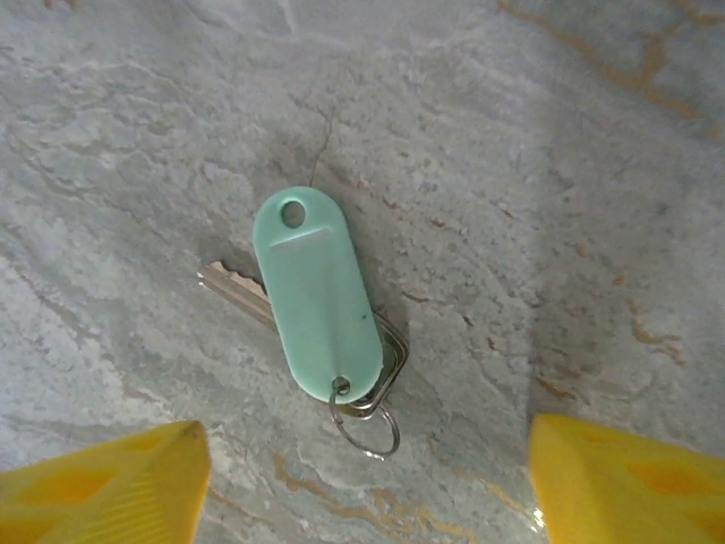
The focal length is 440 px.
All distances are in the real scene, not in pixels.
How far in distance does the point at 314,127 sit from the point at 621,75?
0.200 feet

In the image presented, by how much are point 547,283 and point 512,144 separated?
29 mm

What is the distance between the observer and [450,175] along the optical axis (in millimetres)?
92

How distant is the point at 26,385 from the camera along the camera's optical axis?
0.13 metres

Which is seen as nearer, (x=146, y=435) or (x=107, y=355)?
(x=146, y=435)

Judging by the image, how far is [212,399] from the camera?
0.11m

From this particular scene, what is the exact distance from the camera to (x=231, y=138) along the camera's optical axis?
3.99 inches

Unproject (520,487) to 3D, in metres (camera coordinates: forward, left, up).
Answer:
(0.098, -0.035, -0.048)

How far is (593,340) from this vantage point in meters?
0.09

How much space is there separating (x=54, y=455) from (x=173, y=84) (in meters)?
0.11

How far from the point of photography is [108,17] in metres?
0.10

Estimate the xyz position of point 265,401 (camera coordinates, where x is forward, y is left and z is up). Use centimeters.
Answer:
(10.9, 2.4, -3.2)

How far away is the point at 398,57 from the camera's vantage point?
9.1 centimetres

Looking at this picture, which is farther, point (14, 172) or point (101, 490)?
point (14, 172)

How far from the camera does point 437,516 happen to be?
103 mm

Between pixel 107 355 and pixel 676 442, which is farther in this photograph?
pixel 107 355

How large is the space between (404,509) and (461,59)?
10.1 cm

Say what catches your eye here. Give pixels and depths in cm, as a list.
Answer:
- key (321, 297): 9.7 cm
